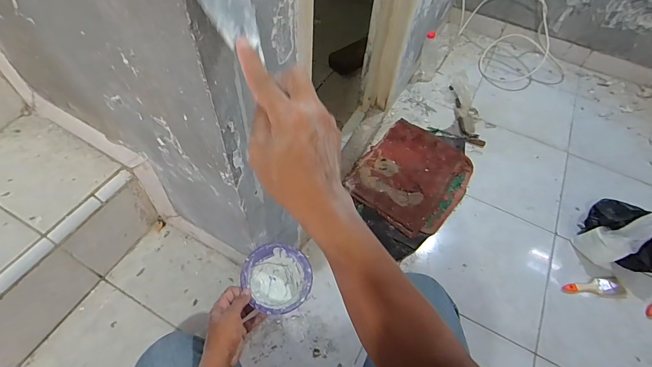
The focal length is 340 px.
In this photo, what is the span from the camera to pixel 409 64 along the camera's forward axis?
130.8 cm

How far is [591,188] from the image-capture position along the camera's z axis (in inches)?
46.99

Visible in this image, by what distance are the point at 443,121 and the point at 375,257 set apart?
1.176 m

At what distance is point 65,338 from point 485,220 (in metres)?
1.136

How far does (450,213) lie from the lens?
1.108 meters

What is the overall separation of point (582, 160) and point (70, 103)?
5.043 feet

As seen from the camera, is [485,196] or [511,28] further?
[511,28]

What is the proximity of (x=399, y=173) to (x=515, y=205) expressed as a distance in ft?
1.341

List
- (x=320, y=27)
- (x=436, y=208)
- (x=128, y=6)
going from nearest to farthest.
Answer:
(x=128, y=6) → (x=436, y=208) → (x=320, y=27)

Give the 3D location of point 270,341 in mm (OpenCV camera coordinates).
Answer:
(-142, 401, 866)

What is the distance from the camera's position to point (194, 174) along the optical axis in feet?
1.731

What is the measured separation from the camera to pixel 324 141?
0.948 ft

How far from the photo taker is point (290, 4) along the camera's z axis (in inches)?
16.12

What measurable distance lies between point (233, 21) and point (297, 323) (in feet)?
2.556

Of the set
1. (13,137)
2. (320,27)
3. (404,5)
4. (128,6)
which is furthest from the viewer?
(320,27)

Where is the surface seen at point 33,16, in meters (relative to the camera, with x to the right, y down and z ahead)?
(-0.372, -0.213, 0.433)

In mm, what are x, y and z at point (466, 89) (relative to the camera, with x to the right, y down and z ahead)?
(591, -398, 1438)

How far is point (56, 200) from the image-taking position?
638 mm

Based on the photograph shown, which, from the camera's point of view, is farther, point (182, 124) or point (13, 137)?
point (13, 137)

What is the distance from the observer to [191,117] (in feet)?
1.331

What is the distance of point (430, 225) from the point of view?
3.511 ft

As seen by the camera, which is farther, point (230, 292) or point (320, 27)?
point (320, 27)

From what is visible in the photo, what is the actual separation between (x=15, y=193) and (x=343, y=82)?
121.8 centimetres
